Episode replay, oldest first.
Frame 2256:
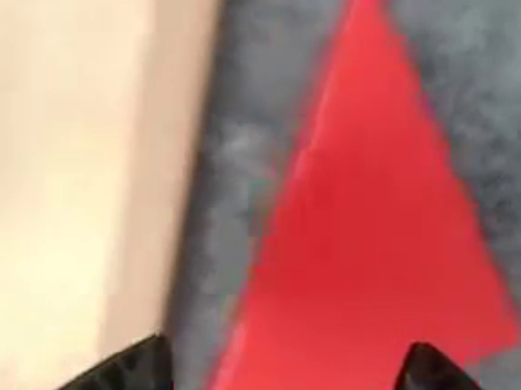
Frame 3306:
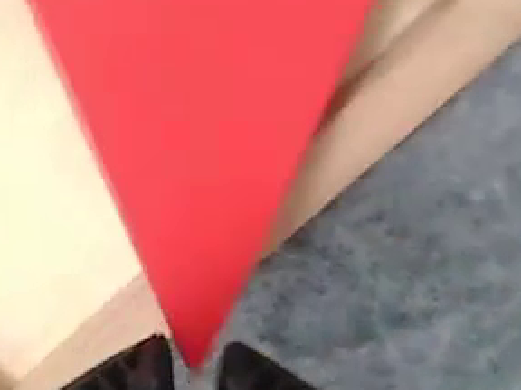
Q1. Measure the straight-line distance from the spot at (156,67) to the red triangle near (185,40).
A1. 0.6cm

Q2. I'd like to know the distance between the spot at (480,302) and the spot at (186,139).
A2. 6.1cm

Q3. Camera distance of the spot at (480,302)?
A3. 14.4cm

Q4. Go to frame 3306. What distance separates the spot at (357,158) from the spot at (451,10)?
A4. 2.5cm

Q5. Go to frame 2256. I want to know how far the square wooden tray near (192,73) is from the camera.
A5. 12.9cm

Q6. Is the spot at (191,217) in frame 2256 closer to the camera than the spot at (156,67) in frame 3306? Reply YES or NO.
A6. NO

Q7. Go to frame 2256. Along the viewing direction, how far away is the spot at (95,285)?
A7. 15.0cm

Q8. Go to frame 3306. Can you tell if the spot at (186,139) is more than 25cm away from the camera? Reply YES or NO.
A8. NO

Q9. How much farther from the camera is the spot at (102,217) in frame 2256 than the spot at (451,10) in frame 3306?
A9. 3.0cm

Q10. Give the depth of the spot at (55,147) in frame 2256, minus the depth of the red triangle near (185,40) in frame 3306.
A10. 2.4cm

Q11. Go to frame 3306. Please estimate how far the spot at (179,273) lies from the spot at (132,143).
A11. 2.2cm

